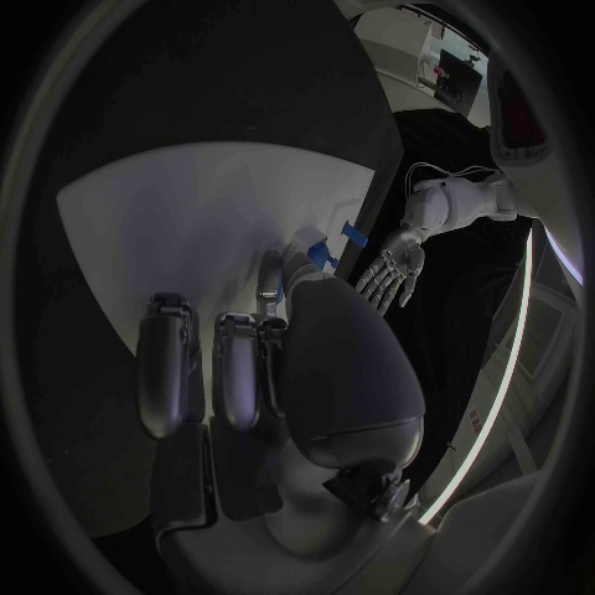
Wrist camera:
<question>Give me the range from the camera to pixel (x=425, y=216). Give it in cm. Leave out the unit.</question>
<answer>28.6</answer>
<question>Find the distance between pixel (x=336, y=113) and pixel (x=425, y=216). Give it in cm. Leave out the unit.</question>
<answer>32.7</answer>
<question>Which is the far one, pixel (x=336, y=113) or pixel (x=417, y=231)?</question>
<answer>pixel (x=417, y=231)</answer>
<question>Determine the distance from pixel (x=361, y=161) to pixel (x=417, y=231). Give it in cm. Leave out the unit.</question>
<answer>24.7</answer>
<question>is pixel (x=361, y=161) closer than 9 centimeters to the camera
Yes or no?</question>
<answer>no</answer>
